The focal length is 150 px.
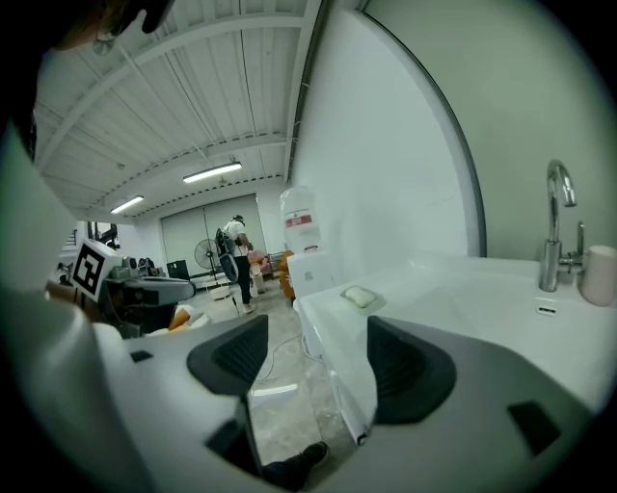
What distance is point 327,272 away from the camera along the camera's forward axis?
40.14 inches

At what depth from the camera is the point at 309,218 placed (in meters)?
1.027

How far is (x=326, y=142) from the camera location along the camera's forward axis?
122.7cm

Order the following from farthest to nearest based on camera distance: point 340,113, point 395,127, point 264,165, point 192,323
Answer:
1. point 264,165
2. point 192,323
3. point 340,113
4. point 395,127

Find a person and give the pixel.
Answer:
[238,252]

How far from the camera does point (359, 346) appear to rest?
216 mm

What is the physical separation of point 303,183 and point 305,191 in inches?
65.21

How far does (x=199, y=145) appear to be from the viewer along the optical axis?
77.29 inches

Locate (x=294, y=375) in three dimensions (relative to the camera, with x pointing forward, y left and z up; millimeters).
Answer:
(870, 120, -967)

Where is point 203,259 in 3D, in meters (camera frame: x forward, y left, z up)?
(3.395, 2.872, -0.373)

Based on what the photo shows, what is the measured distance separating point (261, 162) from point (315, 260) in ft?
10.796

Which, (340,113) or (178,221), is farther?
(178,221)

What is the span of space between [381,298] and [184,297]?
16.53 inches

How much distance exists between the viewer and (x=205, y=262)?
342.3cm

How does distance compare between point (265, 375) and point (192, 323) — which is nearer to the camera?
point (265, 375)

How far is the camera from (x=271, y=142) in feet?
7.580

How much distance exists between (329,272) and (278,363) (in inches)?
35.23

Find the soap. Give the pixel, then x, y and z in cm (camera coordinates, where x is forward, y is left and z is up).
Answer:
(358, 297), at (37.1, -12.8, -13.9)

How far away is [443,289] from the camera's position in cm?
30.2
